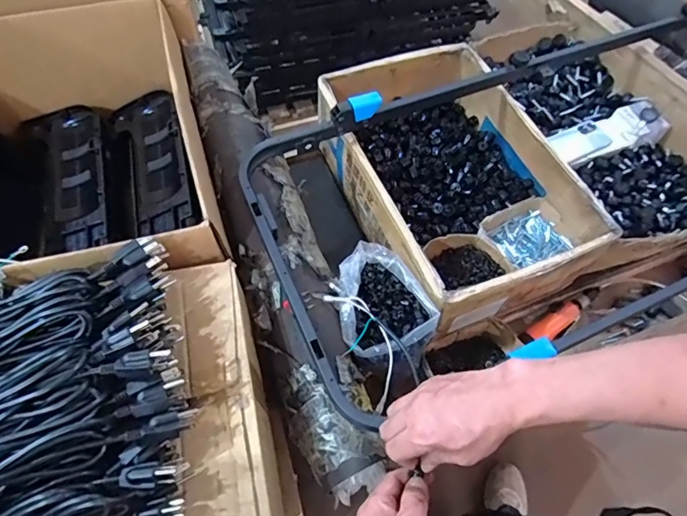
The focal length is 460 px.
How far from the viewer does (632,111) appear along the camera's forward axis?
1015 millimetres

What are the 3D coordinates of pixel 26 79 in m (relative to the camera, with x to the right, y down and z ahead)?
(-0.650, -0.367, 0.953)

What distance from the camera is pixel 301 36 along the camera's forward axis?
215.4 cm

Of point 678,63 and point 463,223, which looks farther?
point 678,63

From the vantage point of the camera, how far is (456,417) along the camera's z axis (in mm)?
445

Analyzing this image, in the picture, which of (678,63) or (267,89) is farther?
(267,89)

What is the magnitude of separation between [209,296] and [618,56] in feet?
3.59

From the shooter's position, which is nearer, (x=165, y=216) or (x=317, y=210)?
(x=165, y=216)

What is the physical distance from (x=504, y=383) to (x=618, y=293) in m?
0.68

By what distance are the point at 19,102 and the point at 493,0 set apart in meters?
1.82

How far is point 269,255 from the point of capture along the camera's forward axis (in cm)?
67.3

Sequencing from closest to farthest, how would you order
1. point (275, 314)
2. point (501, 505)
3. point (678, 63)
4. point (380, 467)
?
1. point (380, 467)
2. point (275, 314)
3. point (678, 63)
4. point (501, 505)

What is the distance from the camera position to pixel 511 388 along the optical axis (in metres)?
0.44

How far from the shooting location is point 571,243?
0.86m

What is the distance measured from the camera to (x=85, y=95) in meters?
1.00

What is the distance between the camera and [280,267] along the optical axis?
0.65 meters

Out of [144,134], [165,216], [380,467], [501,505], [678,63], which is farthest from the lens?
[501,505]

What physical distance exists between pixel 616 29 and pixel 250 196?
3.341 feet

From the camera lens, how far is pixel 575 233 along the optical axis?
2.849 ft

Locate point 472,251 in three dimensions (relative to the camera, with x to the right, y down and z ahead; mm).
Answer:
(245, -12, 872)

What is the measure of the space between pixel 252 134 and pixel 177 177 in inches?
6.70

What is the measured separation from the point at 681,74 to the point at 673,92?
1.55 inches

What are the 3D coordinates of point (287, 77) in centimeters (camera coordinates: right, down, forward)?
(-24.8, -80.4, 206.1)
